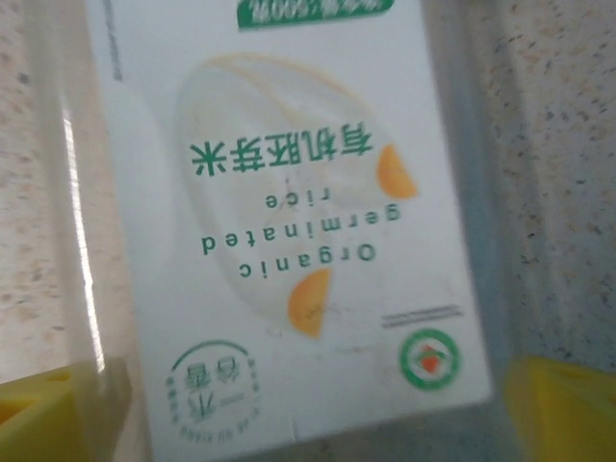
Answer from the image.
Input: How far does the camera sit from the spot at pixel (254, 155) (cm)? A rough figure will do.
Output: ~7 centimeters.
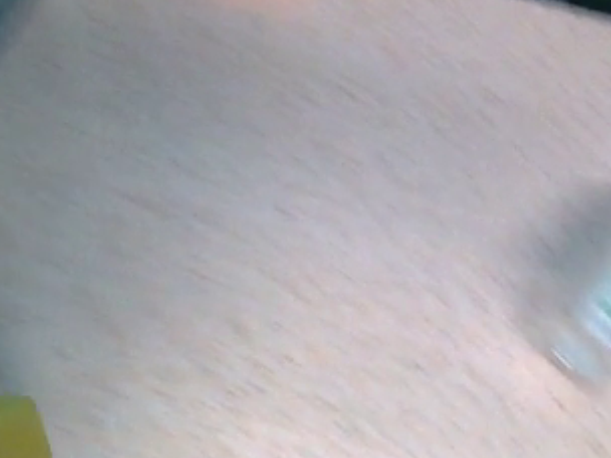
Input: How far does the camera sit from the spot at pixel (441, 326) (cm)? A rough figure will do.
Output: ~46 centimeters.
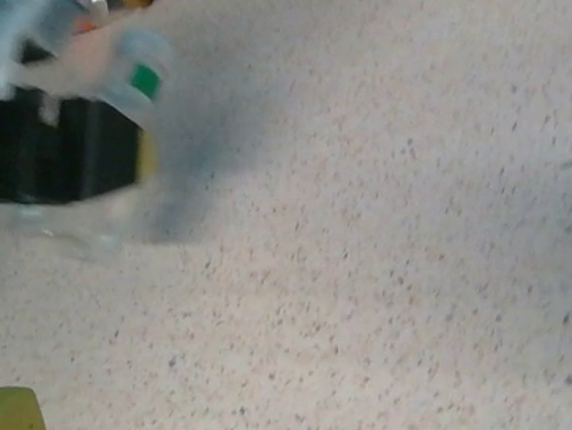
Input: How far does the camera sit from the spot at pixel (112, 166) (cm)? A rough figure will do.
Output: ~36 centimeters.
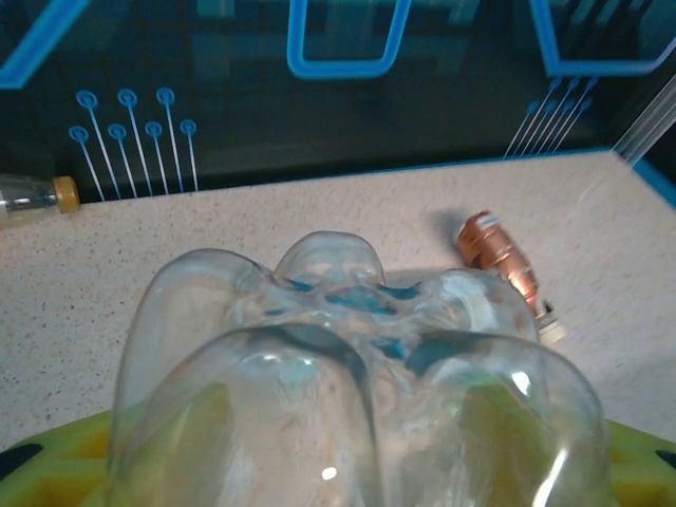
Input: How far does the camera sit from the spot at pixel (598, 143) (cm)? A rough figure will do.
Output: ~75 centimeters.
